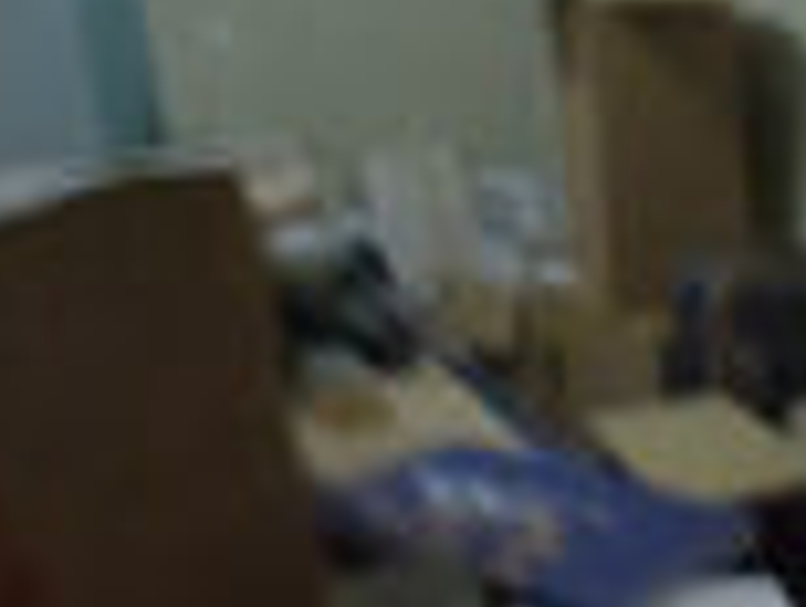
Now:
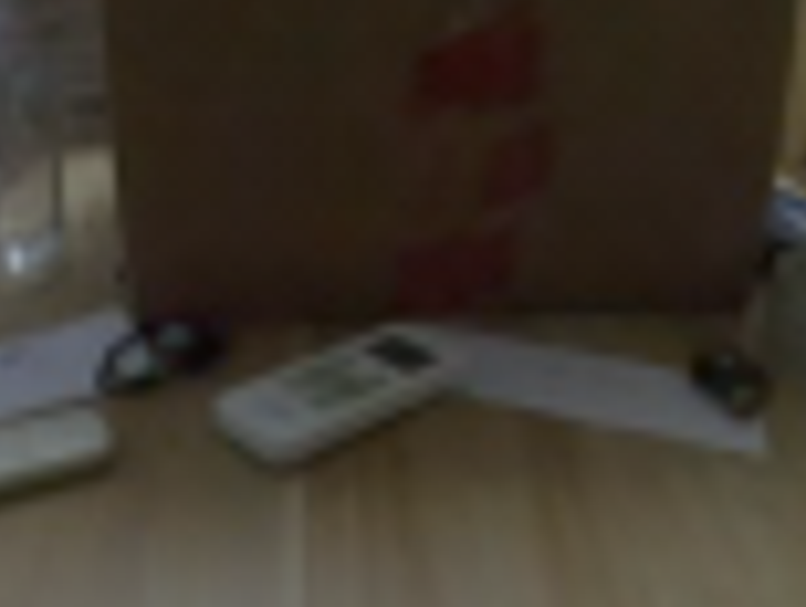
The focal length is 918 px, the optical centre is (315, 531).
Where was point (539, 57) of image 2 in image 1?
out of view
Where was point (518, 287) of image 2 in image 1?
out of view
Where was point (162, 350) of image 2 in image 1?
out of view
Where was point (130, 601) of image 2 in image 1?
out of view
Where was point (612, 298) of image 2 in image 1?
out of view
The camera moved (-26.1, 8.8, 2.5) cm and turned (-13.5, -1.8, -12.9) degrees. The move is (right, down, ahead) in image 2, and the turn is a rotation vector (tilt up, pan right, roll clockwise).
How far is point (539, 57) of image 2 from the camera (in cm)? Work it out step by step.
Match in image 1: out of view, so can't triangulate
Depth ≈ 43.5 cm
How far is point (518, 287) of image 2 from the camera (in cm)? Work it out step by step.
Match in image 1: out of view, so can't triangulate
Depth ≈ 52.4 cm
